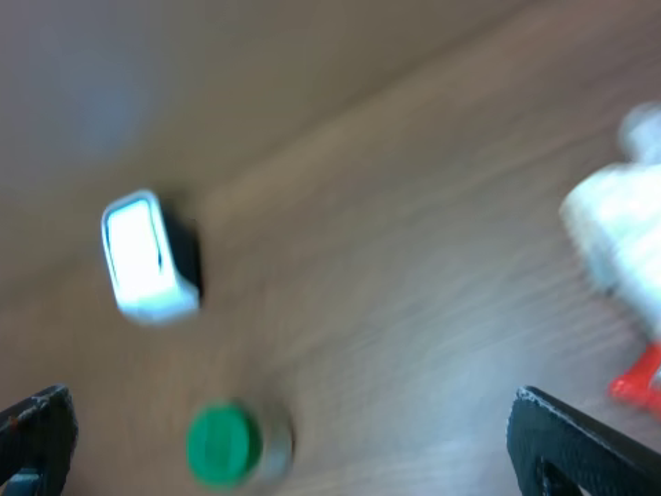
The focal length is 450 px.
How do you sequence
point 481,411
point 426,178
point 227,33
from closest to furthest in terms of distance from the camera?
point 481,411 < point 227,33 < point 426,178

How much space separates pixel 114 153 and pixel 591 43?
513 millimetres

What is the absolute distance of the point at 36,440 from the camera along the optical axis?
3.01 inches

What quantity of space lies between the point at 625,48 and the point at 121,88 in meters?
0.485

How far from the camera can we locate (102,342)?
0.575 meters

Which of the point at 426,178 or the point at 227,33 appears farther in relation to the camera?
the point at 426,178

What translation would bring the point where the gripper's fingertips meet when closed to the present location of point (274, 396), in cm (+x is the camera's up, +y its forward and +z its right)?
(-11.7, 36.0, -4.9)

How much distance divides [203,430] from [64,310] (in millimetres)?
384

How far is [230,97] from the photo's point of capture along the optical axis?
47.8cm

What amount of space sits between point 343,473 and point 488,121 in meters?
0.367

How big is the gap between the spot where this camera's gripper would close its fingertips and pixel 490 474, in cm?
33.4

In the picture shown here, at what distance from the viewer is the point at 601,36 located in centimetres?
45.2

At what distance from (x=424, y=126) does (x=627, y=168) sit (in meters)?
0.198

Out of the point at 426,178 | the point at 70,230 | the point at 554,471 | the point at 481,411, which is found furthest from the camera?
the point at 70,230

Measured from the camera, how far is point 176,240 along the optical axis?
1.675 feet

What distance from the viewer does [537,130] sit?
0.444 metres

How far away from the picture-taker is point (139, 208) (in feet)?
1.637

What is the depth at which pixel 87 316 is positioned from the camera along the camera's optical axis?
602 millimetres

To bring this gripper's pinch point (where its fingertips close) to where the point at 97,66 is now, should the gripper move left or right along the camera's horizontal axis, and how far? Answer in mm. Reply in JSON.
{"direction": "left", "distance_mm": 213}

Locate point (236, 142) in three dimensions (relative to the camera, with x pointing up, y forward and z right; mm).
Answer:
(129, 537, -116)

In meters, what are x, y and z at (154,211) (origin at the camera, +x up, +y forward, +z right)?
(0.042, 0.492, -0.200)

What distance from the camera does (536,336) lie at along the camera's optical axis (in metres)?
0.385

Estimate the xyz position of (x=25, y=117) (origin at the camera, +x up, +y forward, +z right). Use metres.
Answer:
(0.133, 0.426, -0.311)

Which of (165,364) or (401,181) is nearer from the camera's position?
(401,181)

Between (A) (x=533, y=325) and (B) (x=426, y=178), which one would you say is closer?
(A) (x=533, y=325)

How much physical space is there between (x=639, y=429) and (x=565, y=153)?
0.765 feet

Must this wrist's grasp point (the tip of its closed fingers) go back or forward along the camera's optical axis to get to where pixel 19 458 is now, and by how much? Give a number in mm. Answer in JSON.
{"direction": "back", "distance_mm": 23}
